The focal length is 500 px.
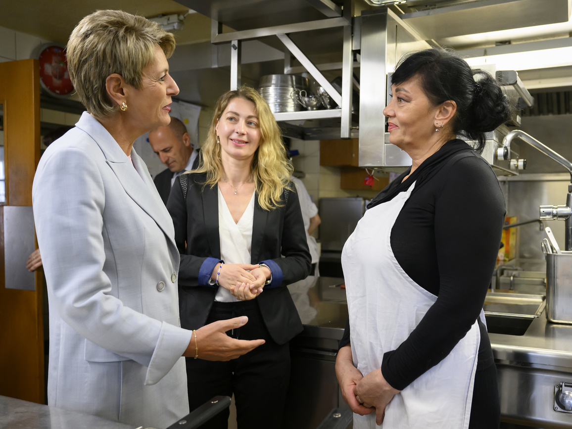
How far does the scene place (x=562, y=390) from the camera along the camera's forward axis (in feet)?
4.83

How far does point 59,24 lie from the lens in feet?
12.1

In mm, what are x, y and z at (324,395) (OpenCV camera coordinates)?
(148, 686, 1890)

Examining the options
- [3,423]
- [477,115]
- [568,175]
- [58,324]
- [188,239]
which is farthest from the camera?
[568,175]

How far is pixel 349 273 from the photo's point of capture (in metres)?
1.35

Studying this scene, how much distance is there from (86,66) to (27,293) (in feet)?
7.22

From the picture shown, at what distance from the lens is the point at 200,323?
1.68 meters

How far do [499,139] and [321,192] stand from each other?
431 cm

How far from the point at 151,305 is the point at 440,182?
0.72 metres

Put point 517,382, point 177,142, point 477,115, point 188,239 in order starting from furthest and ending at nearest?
point 177,142, point 188,239, point 517,382, point 477,115

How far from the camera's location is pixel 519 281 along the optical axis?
9.95 ft

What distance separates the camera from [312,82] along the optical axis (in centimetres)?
240

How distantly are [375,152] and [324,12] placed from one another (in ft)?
2.02

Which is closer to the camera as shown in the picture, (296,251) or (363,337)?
(363,337)

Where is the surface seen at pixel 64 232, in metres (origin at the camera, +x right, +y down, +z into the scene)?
(-0.42, 0.03, 0.94)

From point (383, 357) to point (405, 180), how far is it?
458 mm

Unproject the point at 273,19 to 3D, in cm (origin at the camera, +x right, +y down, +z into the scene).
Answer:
(-5, -87, 221)

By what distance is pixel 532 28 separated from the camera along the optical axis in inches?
106

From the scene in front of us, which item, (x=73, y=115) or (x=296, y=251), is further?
(x=73, y=115)

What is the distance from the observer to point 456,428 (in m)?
1.19

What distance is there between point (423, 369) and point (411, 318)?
0.12 metres

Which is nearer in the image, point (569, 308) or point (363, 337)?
point (363, 337)

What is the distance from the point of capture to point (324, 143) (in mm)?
5985
